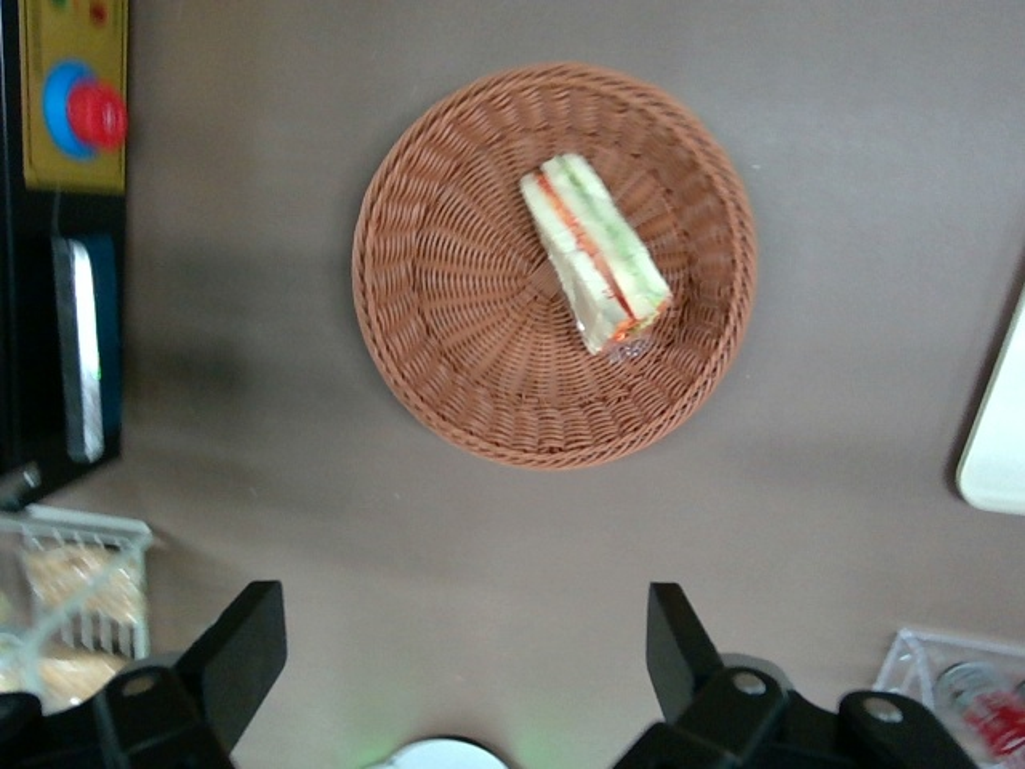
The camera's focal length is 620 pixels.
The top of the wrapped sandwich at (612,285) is 132 millimeters above the table.
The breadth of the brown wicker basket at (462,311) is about 289 millimeters.
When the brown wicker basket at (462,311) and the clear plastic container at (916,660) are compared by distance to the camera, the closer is the brown wicker basket.
